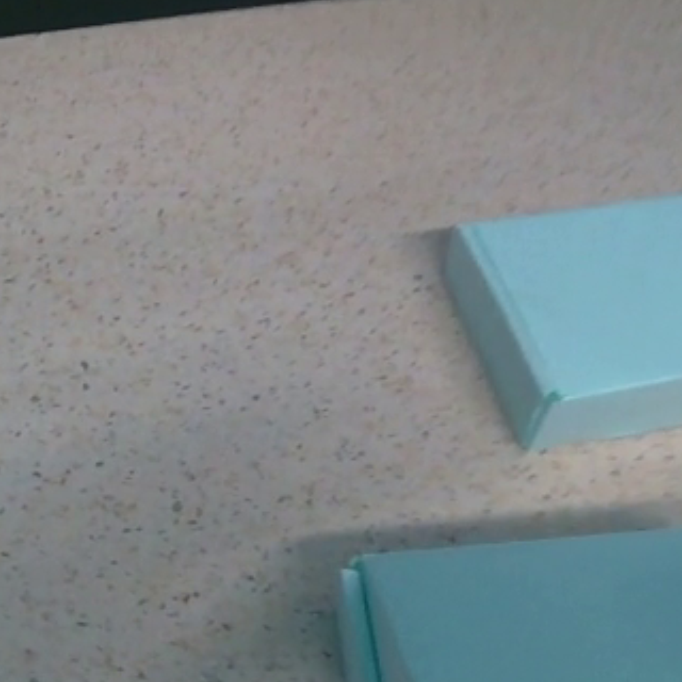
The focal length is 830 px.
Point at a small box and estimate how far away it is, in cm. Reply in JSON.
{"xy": [642, 316], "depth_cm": 36.1}
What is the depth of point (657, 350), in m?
0.351
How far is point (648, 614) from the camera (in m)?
0.252
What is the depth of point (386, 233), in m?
0.440
